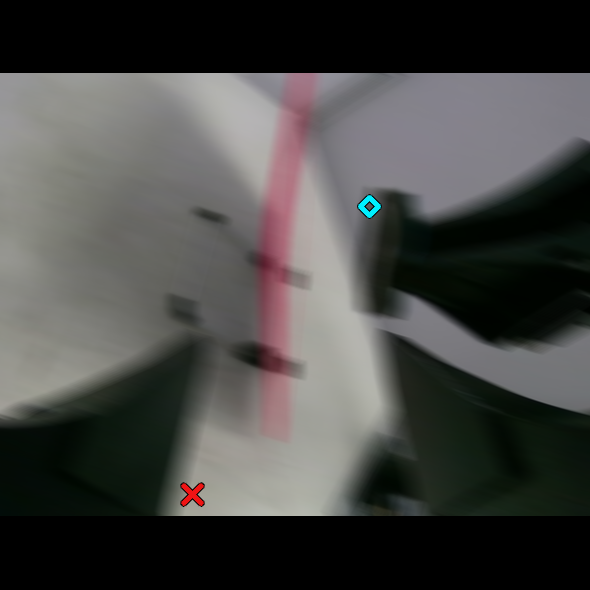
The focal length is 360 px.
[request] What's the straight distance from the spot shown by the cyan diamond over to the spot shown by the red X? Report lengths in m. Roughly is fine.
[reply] 0.74
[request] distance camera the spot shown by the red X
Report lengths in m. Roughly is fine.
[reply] 0.30
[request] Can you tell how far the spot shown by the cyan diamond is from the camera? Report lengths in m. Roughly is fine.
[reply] 0.87
